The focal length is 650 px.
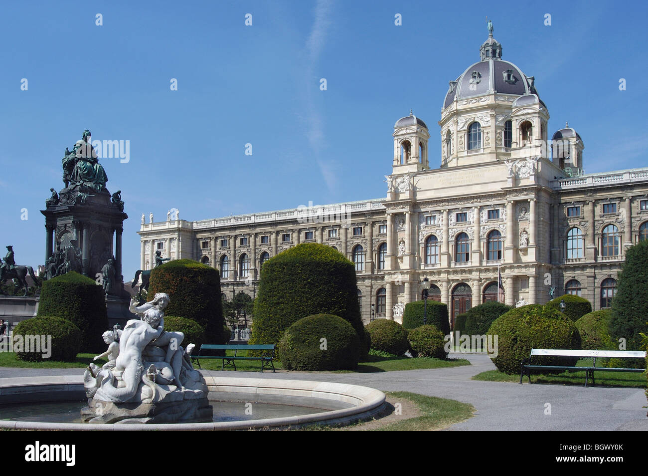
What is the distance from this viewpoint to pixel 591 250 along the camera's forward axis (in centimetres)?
5575

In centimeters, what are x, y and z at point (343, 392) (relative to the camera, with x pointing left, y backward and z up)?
(-38, -1242, -297)

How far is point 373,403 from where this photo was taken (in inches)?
416

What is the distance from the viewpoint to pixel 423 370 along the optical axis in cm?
2277

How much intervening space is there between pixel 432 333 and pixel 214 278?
9.60 metres

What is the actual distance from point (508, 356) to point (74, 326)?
13898mm

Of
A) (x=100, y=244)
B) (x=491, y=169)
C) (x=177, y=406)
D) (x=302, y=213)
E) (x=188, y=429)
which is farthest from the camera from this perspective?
(x=302, y=213)

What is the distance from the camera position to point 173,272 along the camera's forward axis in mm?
24906

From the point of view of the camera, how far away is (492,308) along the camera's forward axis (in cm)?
3775

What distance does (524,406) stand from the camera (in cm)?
1245

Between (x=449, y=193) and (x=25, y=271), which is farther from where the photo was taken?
(x=449, y=193)

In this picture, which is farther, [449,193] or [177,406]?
[449,193]

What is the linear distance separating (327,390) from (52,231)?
1829 cm

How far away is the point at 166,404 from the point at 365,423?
297cm

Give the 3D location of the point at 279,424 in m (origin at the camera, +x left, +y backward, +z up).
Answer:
(0.57, -8.41, -2.42)

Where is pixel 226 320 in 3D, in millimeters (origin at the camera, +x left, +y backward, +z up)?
(9915, -65938, -8343)

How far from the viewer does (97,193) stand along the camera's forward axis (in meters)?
26.8

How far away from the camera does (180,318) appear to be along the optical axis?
73.6 feet

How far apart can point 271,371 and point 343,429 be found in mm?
11391

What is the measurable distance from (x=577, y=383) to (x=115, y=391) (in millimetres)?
12486

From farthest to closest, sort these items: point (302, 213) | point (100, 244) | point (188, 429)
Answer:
point (302, 213), point (100, 244), point (188, 429)

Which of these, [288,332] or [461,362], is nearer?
[288,332]

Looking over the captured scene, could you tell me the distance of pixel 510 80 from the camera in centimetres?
6812
